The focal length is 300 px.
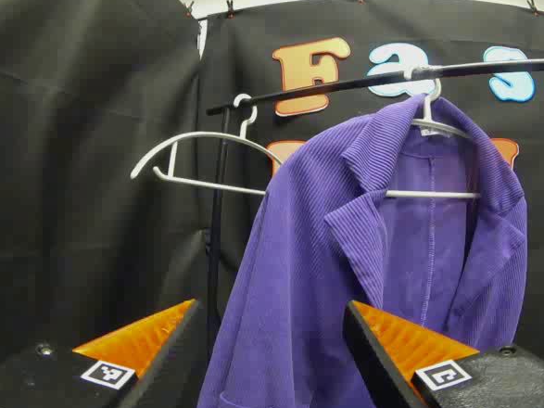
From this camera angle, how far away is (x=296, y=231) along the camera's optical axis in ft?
0.914

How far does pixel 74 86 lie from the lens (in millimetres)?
486

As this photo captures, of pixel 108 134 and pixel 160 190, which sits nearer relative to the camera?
pixel 108 134

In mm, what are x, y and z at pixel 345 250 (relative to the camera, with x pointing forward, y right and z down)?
(247, 62, 47)

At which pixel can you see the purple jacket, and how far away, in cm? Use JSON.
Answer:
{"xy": [373, 244], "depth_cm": 24.4}

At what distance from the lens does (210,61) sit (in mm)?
995

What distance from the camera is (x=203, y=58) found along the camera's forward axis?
1006mm

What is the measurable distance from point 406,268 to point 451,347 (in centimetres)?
26.6

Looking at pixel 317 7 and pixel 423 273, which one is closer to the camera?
pixel 423 273

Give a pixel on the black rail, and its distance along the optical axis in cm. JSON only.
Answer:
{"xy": [521, 67], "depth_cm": 23.1}

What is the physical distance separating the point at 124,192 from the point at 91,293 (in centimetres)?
29.4

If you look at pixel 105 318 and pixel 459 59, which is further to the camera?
pixel 459 59

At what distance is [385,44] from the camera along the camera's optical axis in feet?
2.600

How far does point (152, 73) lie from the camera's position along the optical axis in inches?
29.71

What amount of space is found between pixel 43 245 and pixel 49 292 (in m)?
0.108

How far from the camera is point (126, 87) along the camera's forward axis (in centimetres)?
65.5

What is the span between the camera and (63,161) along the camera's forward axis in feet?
1.603

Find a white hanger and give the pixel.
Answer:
[427,113]

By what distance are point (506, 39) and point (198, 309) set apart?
123.2 cm

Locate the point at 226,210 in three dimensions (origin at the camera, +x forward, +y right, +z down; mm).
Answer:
(963, -148, 28)
